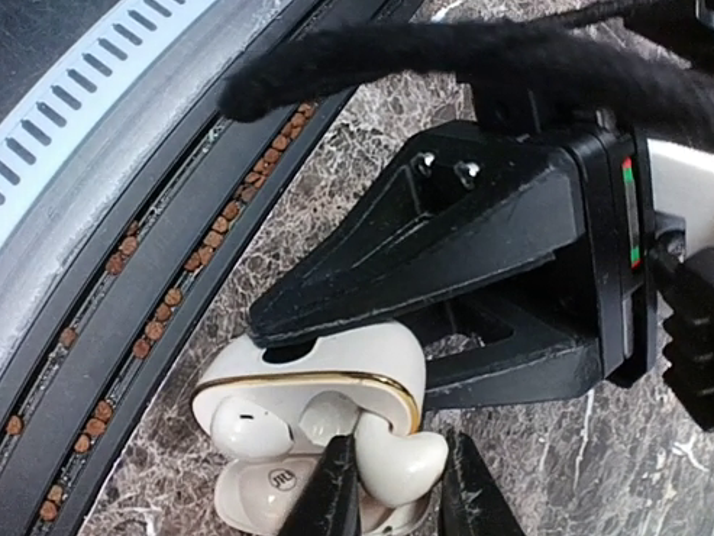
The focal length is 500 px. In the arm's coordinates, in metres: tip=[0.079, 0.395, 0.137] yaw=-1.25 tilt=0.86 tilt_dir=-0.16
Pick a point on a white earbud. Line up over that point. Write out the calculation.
White earbud: at (400, 470)
Spot straight below the gripper: (399, 455)
Offset right in the image ≈ -0.005 m
Offset up in the image ≈ 0.000 m
Image right, in the arm's axes = (cos(yaw), sin(yaw)) = (cos(-1.25), sin(-1.25)) = (0.315, -0.949)
Image up, in the arm's axes = (-sin(yaw), cos(yaw)) = (0.949, 0.315)
Move = offset right · image right + offset up · image up = -0.005 · (0.315, -0.949) + 0.000 · (0.949, 0.315) = (-0.002, 0.005) m
New position = tip + move = (0.079, 0.395) + (-0.002, 0.005) = (0.077, 0.400) m
Length of the move = √((-0.002)² + 0.005²) = 0.005 m
Lined up already (within 0.02 m)? 0.005 < 0.02, so yes
